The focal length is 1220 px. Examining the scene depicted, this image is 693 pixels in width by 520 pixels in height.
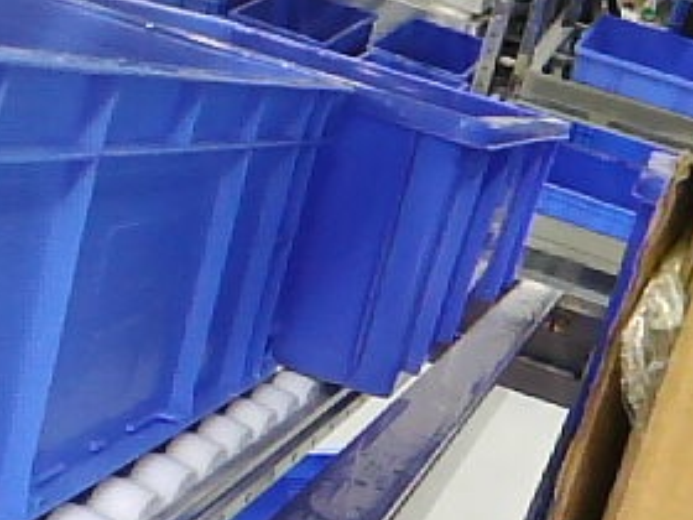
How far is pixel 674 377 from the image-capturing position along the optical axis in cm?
34.1

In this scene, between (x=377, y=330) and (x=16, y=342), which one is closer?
(x=16, y=342)

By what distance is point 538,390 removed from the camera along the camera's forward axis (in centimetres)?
107.8

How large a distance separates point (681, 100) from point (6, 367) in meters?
2.610

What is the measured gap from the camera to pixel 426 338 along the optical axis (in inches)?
29.30

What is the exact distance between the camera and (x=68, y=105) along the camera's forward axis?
384 mm

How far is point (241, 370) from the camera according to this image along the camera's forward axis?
2.080 ft

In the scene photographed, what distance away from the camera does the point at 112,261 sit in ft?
1.501

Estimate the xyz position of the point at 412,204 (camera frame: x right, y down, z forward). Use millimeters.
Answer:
(36, -31, 682)

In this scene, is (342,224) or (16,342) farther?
(342,224)

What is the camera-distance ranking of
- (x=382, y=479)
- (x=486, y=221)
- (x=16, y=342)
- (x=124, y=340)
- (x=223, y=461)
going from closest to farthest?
(x=16, y=342)
(x=124, y=340)
(x=382, y=479)
(x=223, y=461)
(x=486, y=221)

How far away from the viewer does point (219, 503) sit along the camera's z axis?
0.577 metres

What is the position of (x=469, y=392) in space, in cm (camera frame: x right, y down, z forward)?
(6.9, 7.5, 69.6)

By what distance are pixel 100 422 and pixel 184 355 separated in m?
0.067

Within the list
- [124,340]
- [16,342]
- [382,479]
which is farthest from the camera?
[382,479]

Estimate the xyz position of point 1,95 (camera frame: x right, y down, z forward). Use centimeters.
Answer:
(-9.1, -4.4, 34.3)

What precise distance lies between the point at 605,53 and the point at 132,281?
255.3 cm

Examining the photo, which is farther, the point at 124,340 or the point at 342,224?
the point at 342,224

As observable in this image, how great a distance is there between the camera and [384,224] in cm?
68.4

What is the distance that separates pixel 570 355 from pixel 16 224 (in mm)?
784

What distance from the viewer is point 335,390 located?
742 mm

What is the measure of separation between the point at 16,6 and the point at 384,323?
262 millimetres

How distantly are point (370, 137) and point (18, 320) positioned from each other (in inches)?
12.09
